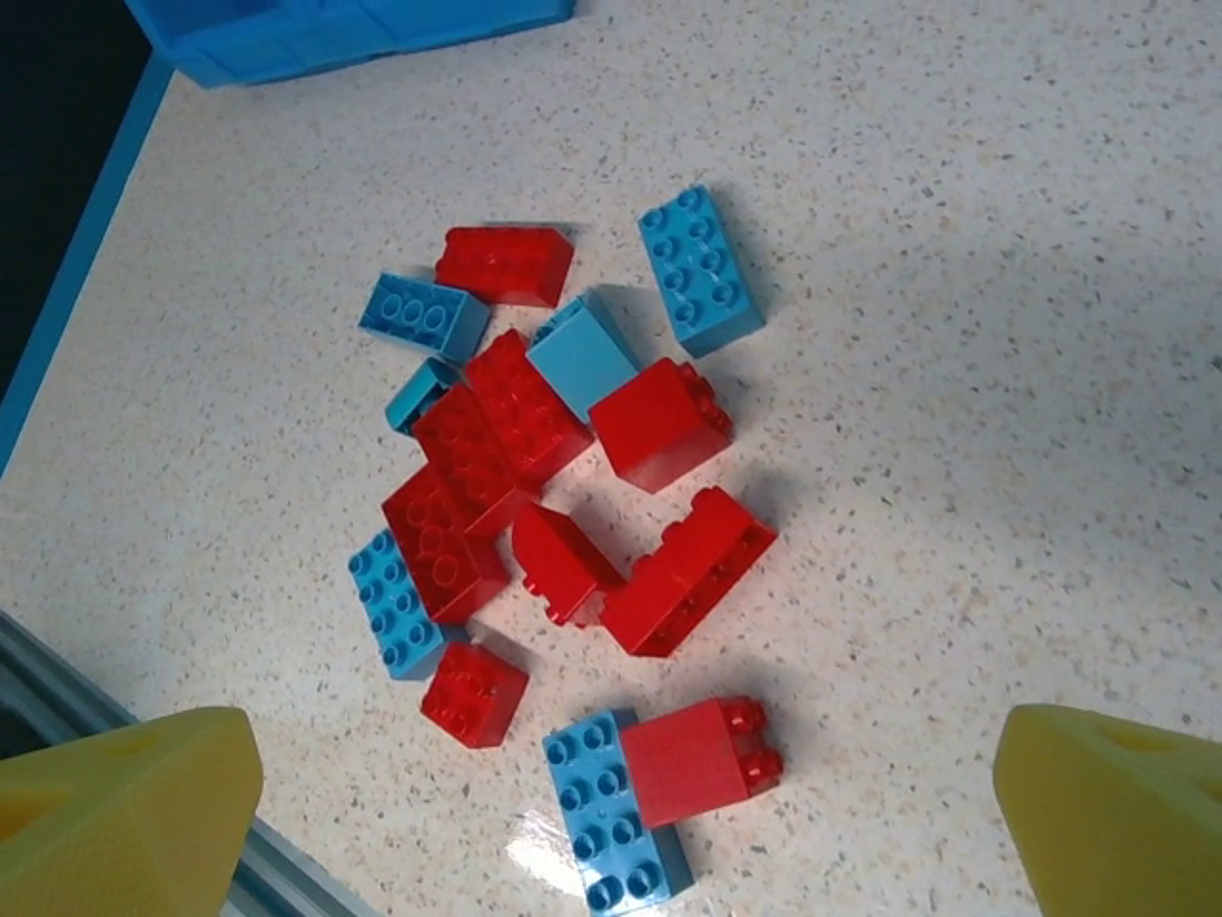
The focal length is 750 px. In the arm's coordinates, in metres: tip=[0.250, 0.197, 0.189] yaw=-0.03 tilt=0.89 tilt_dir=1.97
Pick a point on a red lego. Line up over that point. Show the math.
Red lego: at (697, 763)
Spot straight below the gripper: (873, 724)
Gap right in the image ~ -0.050 m
Gap up in the image ~ -0.010 m
Image right, in the arm's axes = (cos(yaw), sin(yaw)) = (cos(-0.03), sin(-0.03)) = (1.000, -0.030)
Image up, in the arm's axes = (-sin(yaw), cos(yaw)) = (0.030, 1.000)
Move = gap right * image right + gap up * image up = -0.050 * (1.000, -0.030) + (-0.010) * (0.030, 1.000) = (-0.050, -0.009) m
Goal = tip + move = (0.250, 0.197) + (-0.050, -0.009) = (0.200, 0.188) m
Distance to move = sqrt((-0.050)**2 + (-0.009)**2) = 0.051 m
Lined up before the move (within 0.02 m)? 0.051 >= 0.02, so no
